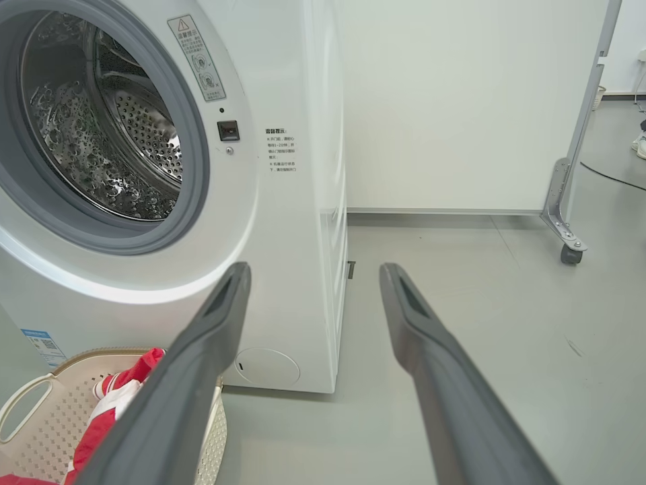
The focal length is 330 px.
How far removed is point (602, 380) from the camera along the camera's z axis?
1.930ft

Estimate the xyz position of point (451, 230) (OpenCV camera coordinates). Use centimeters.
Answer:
(40.2, -4.0, 107.9)

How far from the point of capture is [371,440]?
513 mm

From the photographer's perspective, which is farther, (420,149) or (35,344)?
(420,149)

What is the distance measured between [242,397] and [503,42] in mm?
928

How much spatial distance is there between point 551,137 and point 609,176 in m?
0.753

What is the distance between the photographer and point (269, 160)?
35.1 cm

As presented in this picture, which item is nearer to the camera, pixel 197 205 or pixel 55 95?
pixel 197 205

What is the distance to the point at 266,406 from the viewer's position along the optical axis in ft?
1.860

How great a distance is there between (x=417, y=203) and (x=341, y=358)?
56.0cm

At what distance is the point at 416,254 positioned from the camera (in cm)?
97.2

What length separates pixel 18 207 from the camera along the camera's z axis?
43.9 cm

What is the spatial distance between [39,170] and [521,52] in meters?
0.971

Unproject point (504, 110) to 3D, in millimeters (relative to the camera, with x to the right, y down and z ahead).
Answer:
(439, -322, 850)

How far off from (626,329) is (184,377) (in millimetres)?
918

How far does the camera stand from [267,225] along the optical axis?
1.280 ft

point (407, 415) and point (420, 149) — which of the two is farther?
point (420, 149)

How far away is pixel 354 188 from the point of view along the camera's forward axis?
39.92 inches

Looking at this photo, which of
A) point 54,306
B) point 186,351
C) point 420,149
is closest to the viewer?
point 186,351

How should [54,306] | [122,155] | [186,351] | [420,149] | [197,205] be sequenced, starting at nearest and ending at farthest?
1. [186,351]
2. [197,205]
3. [54,306]
4. [122,155]
5. [420,149]

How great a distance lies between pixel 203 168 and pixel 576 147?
3.059ft

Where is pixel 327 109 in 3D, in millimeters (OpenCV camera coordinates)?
(4, -161, 413)

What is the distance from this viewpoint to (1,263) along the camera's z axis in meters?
0.470
